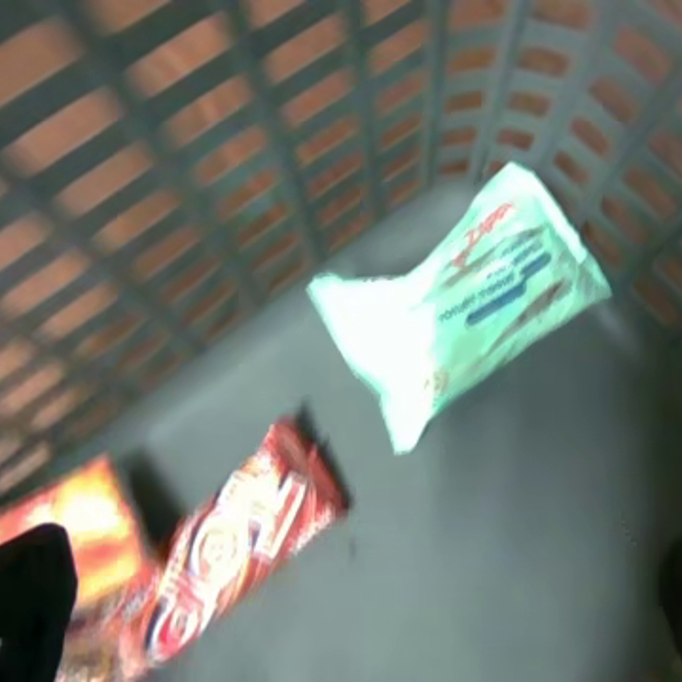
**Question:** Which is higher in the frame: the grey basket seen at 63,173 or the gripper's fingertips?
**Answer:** the grey basket seen at 63,173

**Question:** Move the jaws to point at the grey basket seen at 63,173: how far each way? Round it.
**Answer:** left 7cm, then up 4cm

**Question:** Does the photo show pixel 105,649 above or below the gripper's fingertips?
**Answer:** below

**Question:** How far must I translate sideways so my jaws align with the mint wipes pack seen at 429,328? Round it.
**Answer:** right 3cm

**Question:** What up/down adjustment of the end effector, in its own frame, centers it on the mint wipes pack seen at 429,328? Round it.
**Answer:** down 4cm

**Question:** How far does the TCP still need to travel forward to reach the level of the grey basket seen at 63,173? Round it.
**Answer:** 7cm

